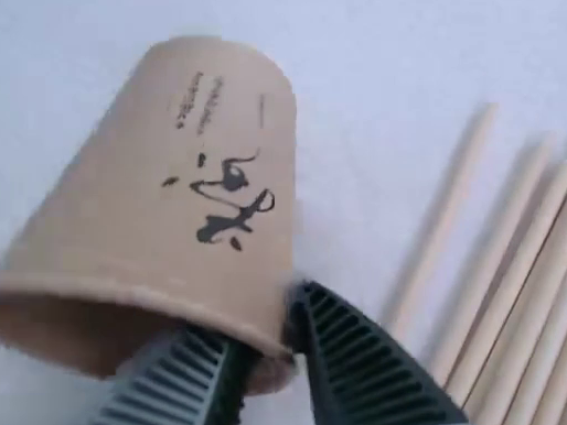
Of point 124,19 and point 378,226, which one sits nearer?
point 378,226

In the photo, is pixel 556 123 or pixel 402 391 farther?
pixel 556 123

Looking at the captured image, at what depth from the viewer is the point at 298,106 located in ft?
0.610

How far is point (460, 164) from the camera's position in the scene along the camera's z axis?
166 mm

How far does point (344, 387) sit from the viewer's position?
0.312 feet

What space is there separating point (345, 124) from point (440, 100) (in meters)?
0.035

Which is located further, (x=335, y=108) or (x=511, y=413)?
(x=335, y=108)

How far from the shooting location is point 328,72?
0.621 ft

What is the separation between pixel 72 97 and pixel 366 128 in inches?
4.82

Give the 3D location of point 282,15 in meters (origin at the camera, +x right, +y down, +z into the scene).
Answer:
(0.000, -0.081, 0.204)

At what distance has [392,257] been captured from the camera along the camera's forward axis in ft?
0.520

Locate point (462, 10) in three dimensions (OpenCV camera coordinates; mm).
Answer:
(69, -78, 189)

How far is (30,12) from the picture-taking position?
0.759ft

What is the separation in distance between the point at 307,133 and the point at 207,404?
0.369 feet

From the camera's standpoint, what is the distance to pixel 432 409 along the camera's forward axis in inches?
3.42

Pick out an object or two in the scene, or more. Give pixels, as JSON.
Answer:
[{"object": "brown paper cup", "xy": [170, 221]}]

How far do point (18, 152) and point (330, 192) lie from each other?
127mm

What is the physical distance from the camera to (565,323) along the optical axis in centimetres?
14.1
